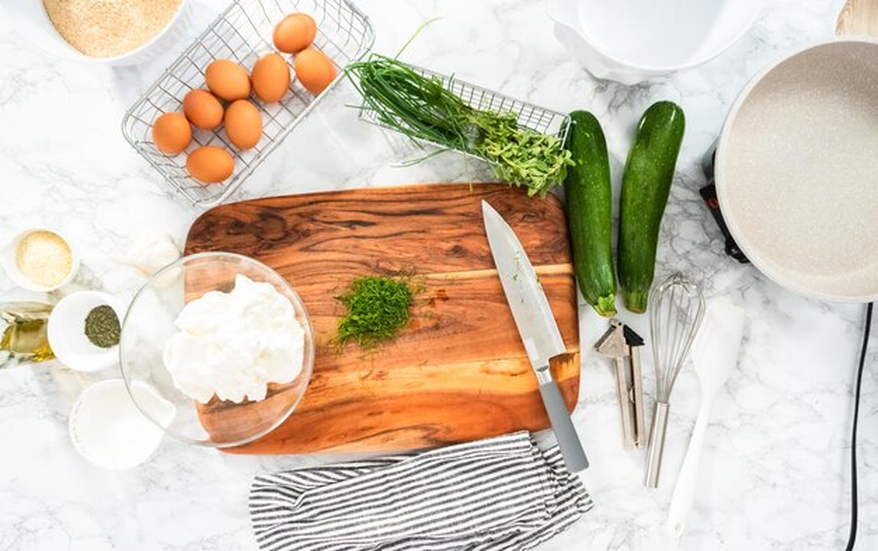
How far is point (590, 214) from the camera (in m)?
1.03
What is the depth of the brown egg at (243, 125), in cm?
101.2
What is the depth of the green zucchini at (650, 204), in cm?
104.6
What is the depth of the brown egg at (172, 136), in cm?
100.4
